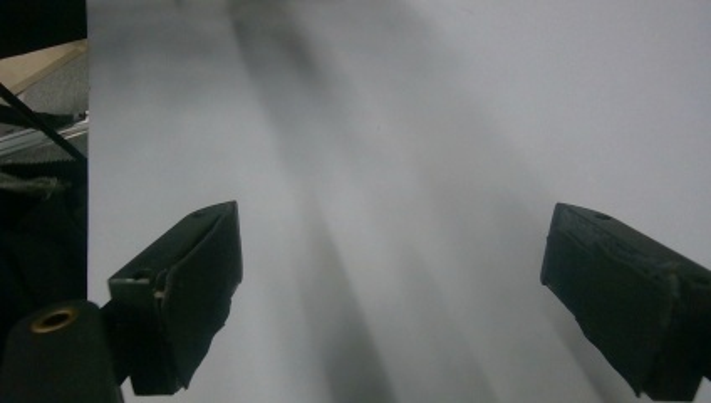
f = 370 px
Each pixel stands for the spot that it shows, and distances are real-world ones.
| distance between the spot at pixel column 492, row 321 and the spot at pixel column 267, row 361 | 3 inches |
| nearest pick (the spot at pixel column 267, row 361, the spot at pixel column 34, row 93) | The spot at pixel column 267, row 361 |
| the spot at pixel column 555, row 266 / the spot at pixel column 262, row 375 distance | 4 inches |
